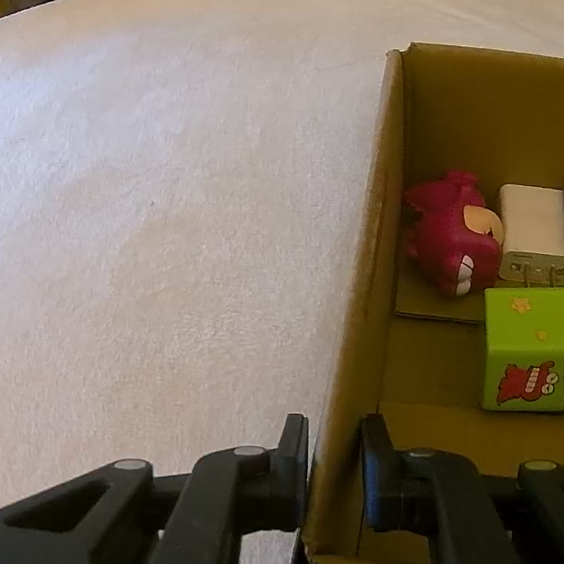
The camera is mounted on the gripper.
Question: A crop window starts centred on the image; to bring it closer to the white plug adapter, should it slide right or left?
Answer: right

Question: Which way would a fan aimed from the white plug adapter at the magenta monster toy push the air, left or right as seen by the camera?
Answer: left

